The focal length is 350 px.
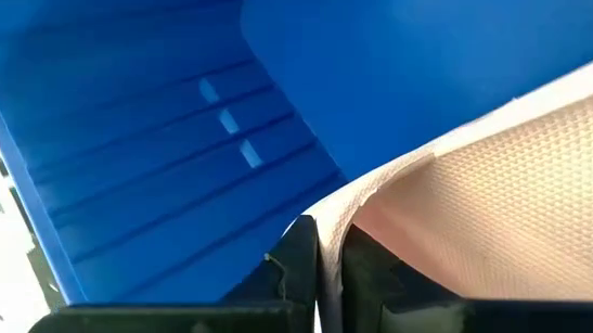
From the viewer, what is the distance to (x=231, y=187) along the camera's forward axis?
10.05 inches

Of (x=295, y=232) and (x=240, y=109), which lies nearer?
(x=295, y=232)

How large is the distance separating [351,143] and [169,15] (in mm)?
169

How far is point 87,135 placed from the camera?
0.241m

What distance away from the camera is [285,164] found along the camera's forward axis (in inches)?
10.86

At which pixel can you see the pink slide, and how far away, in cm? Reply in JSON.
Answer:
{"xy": [331, 222], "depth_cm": 9.2}

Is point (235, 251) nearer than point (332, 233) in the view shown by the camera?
No

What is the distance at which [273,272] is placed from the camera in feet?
0.222

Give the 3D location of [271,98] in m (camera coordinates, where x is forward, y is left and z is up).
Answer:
(0.297, 0.021, 0.057)

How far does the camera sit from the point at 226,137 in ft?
0.889

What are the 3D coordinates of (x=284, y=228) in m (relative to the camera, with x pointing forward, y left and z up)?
(0.255, 0.009, -0.045)

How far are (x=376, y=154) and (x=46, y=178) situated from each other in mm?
223

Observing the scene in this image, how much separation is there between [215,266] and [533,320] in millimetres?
214

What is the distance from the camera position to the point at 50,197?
0.718 feet

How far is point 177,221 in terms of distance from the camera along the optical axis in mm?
234

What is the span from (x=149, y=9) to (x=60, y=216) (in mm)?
156

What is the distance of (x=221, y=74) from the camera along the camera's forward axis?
0.956 ft
